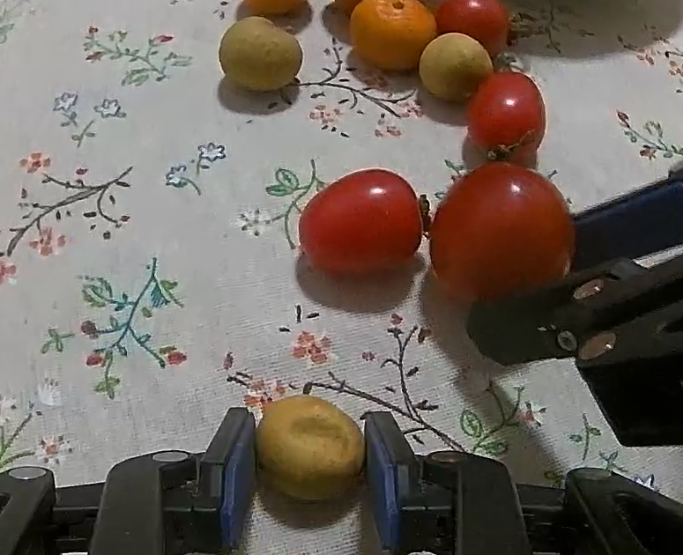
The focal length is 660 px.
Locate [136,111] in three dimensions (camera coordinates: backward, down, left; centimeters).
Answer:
(-22.6, -6.0, 7.4)

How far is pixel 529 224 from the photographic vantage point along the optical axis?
16.2 cm

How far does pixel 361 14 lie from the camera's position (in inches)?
9.05

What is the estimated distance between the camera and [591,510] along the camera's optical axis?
0.085 meters

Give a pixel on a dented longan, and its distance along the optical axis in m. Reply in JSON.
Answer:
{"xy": [309, 446], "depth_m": 0.141}

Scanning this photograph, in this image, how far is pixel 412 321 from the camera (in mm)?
189

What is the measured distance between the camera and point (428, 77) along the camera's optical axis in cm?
22.5

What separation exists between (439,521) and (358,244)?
9.2 cm

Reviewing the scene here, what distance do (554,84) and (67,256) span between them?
0.191m

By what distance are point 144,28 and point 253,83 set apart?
6.8 centimetres

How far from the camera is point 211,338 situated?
18.2 cm

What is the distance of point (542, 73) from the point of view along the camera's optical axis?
24.7 cm

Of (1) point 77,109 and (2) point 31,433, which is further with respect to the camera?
(1) point 77,109

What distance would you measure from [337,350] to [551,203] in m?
0.070

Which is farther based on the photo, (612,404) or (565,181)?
(565,181)

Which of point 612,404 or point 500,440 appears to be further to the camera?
point 500,440

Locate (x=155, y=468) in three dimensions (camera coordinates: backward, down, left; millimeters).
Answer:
(-100, 31, 30)

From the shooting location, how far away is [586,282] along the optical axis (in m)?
0.135
